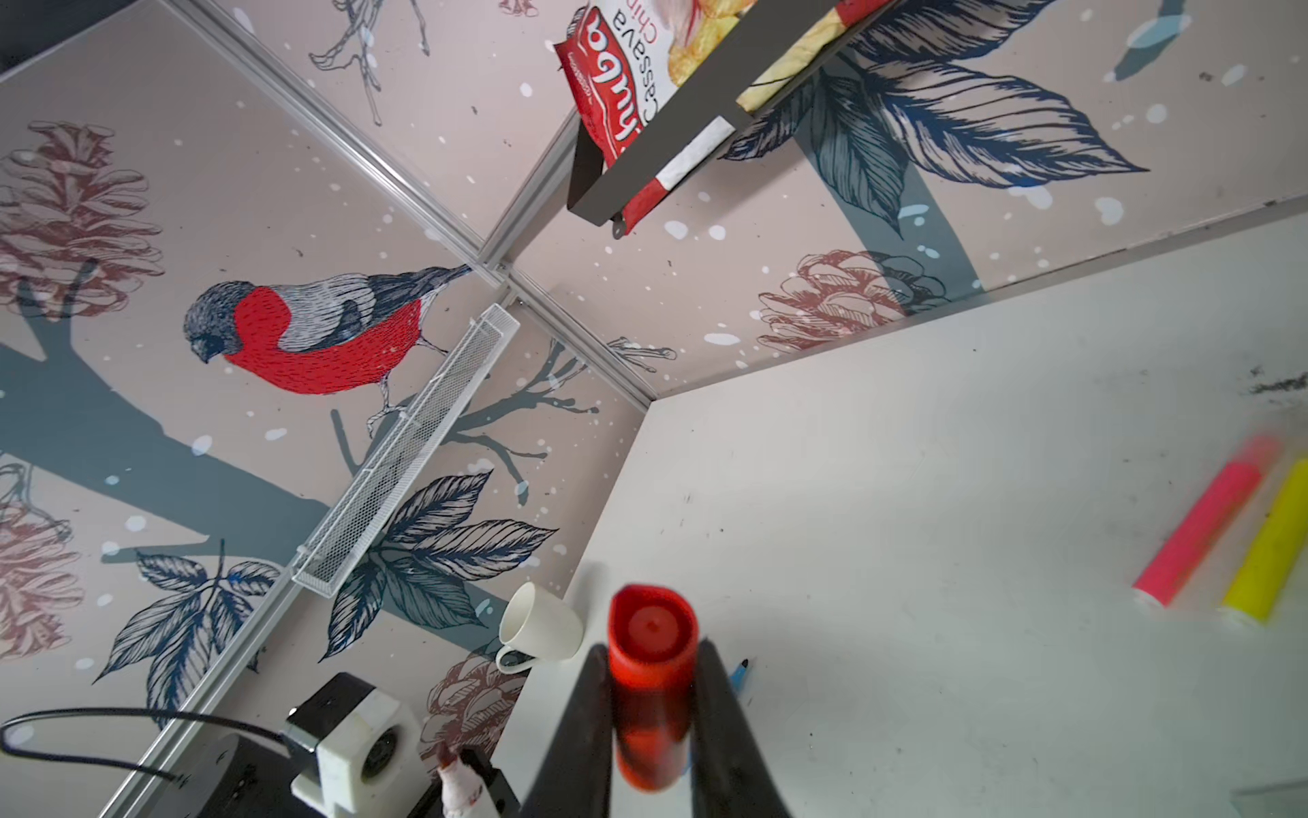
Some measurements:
Need the farther of the red cap at x=651, y=617 and the mug from the camera.
Answer: The mug
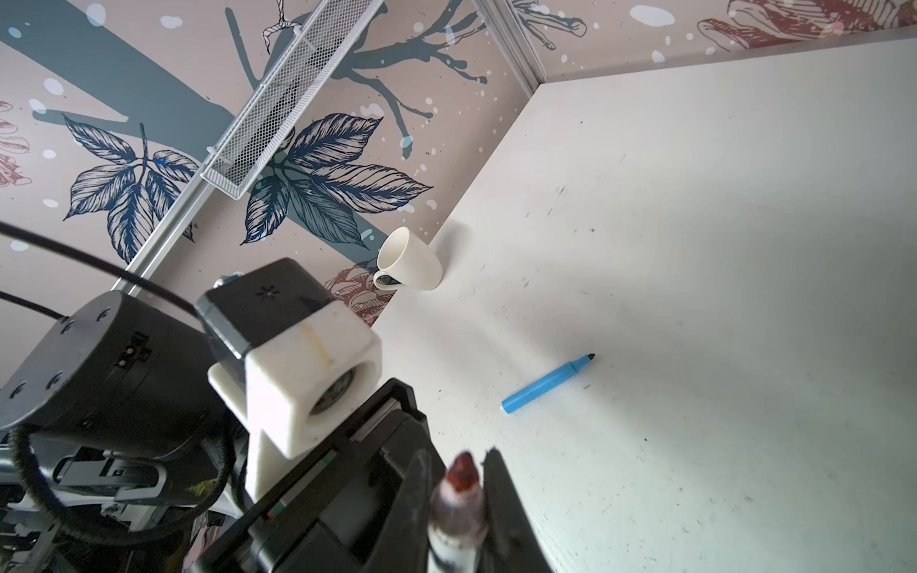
Need the farther of the white mug and the blue pen from the camera.
Answer: The white mug
